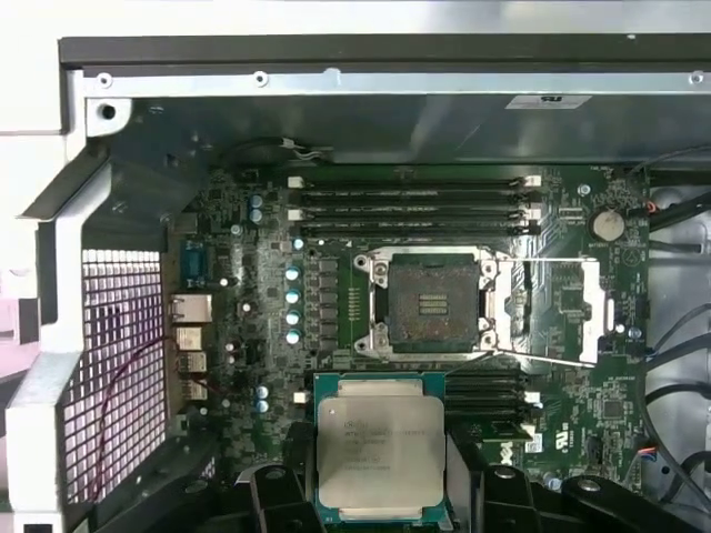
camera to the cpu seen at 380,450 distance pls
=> Looks like 14.4 centimeters.
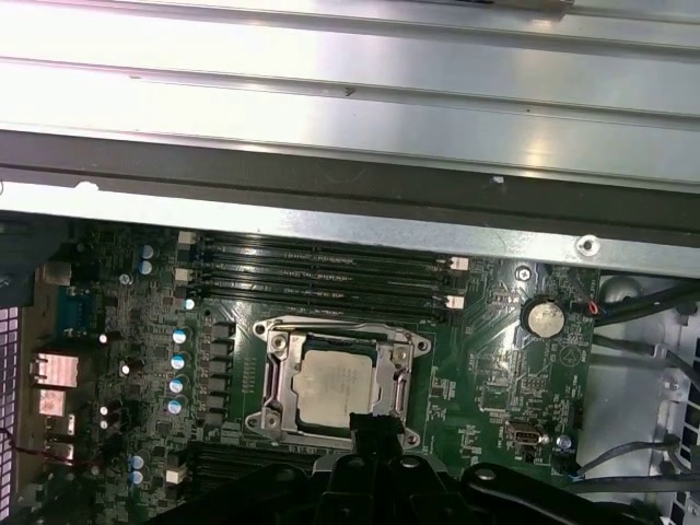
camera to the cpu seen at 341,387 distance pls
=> Looks like 24.7 centimeters.
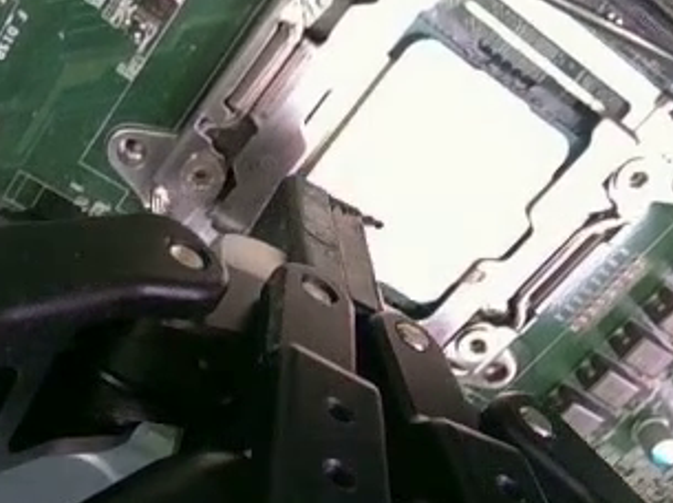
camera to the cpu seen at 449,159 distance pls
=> Looks like 16.6 centimeters.
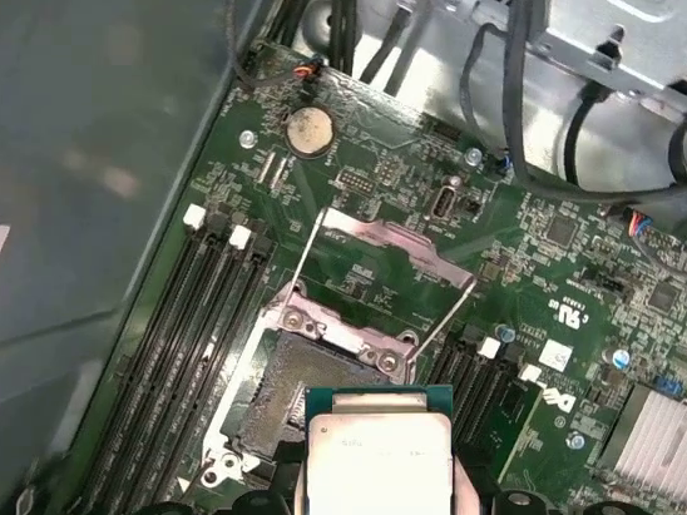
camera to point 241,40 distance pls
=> Looks like 21.3 centimeters.
